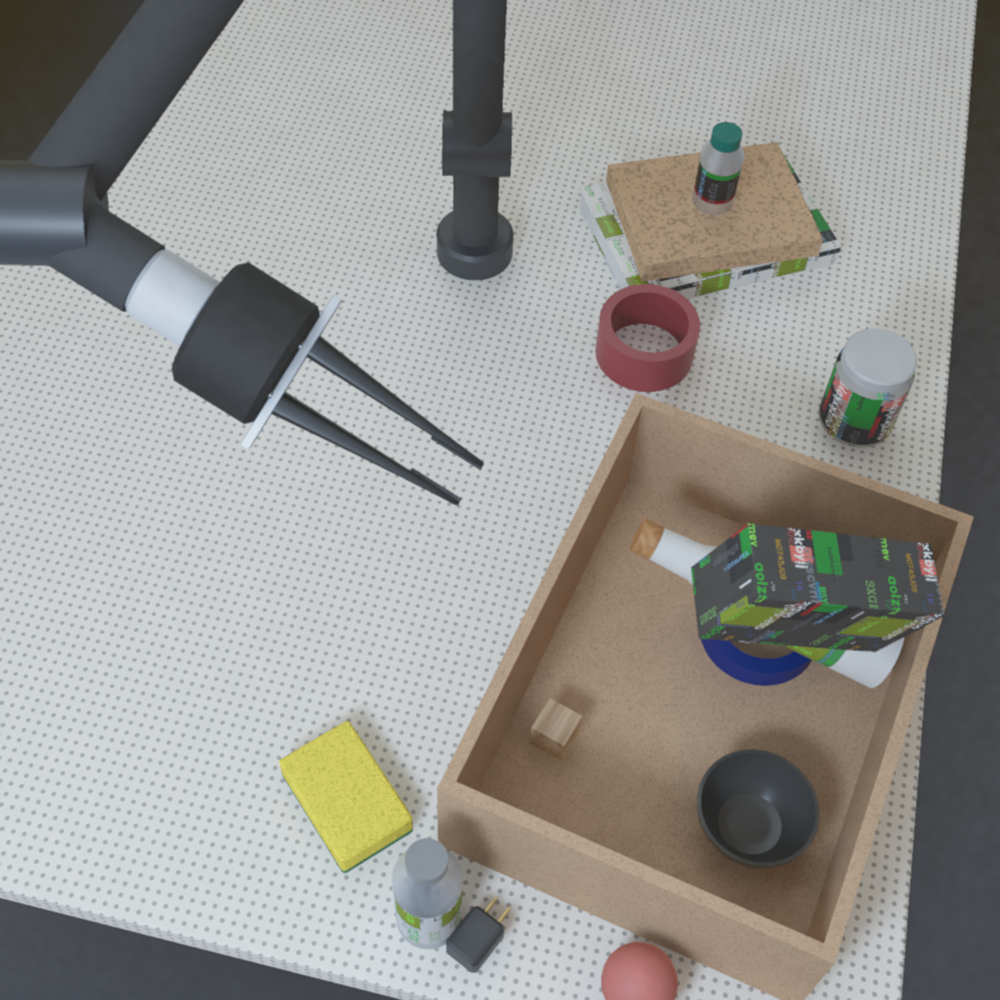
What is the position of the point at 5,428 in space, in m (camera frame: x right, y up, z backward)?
(-0.467, 0.068, -1.329)

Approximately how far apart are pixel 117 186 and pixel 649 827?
0.885 m

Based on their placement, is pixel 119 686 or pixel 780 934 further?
pixel 119 686

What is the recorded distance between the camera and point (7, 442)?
1.320 meters

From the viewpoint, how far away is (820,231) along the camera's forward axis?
57.68 inches

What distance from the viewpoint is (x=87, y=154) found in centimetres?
81.3

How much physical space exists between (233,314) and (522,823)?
0.429 meters

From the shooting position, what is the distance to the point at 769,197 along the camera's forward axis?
4.772 ft

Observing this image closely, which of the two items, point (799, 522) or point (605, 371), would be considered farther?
point (605, 371)

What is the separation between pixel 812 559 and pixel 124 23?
202.5 cm

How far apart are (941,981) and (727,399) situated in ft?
2.620

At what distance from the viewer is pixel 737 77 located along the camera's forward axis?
5.358ft

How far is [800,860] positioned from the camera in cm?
111.7

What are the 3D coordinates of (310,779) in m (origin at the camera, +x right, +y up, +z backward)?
(-0.150, -0.222, -1.114)

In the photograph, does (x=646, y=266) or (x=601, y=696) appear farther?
(x=646, y=266)

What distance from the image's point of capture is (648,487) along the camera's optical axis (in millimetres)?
1307

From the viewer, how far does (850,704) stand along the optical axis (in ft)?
3.917
